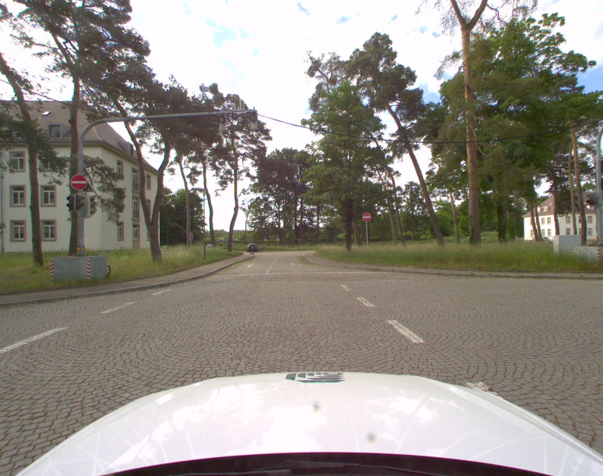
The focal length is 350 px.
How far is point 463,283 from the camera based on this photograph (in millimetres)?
12141

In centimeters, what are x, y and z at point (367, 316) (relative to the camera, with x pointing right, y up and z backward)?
(132, -154, -699)

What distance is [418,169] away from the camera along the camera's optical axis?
90.0 feet

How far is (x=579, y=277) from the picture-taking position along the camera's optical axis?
13.7 metres

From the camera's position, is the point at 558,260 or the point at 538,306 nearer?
the point at 538,306

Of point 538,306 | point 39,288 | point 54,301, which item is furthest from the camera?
point 39,288

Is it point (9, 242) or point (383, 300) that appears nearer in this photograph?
point (383, 300)

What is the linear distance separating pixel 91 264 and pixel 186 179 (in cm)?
2185

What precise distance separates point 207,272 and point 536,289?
14.5 m

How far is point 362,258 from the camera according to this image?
75.7ft

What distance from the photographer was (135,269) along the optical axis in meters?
18.2

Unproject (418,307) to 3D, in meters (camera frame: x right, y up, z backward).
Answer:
(2.61, -1.53, -7.79)

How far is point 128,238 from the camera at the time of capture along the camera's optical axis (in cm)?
4300

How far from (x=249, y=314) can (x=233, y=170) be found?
37.1 meters

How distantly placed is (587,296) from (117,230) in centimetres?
4208

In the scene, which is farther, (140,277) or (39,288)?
(140,277)

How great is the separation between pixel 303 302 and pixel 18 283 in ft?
34.9

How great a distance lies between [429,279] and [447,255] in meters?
5.62

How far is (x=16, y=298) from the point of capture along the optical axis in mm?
10743

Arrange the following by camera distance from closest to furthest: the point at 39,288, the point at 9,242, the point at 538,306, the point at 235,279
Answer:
the point at 538,306, the point at 39,288, the point at 235,279, the point at 9,242

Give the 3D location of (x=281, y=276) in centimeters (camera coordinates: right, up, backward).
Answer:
(-88, -170, -1592)

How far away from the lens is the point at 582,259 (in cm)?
1508

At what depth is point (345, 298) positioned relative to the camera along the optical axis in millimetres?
9334
